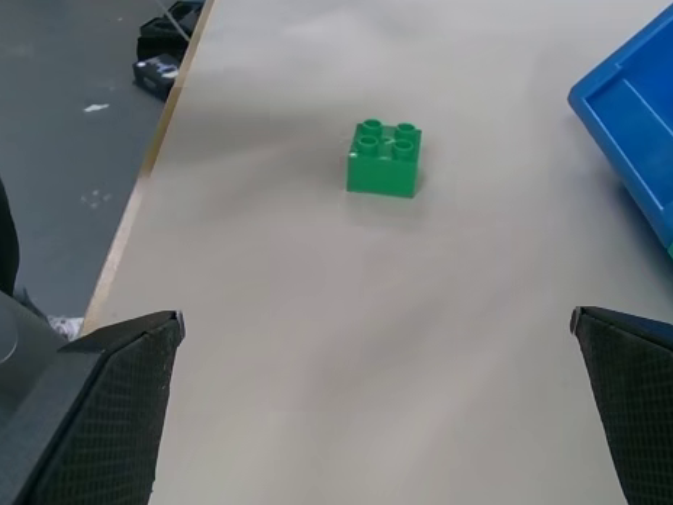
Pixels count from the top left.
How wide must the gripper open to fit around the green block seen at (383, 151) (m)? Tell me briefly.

For the green block seen at (383, 151), the width is 0.030 m.

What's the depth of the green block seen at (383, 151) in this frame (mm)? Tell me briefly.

The camera is separated from the green block seen at (383, 151) by 259 mm.

